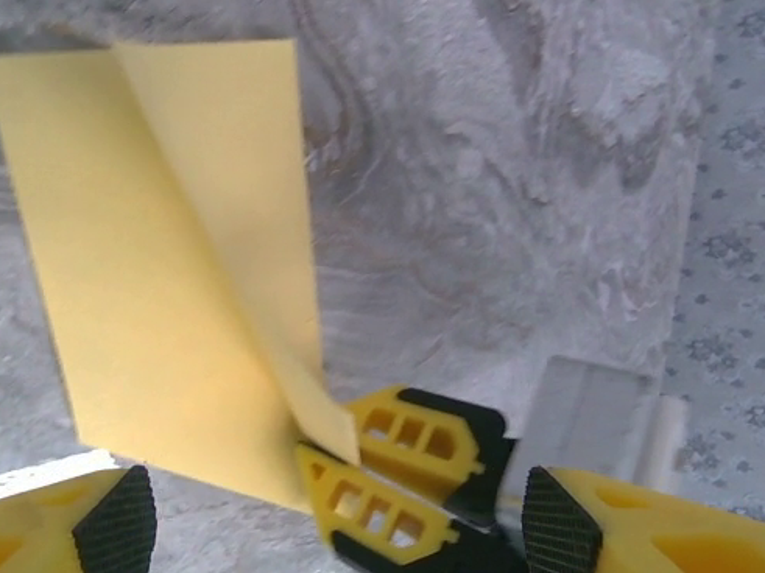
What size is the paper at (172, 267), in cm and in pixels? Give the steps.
Physical size ≈ 13.5 cm
Endpoints: (137, 46), (206, 481)
Apparent size = sqrt((206 - 137)^2 + (481 - 46)^2) = 440 px
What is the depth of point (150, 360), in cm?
17.8
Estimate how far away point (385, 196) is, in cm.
24.9
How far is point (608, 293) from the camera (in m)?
0.472
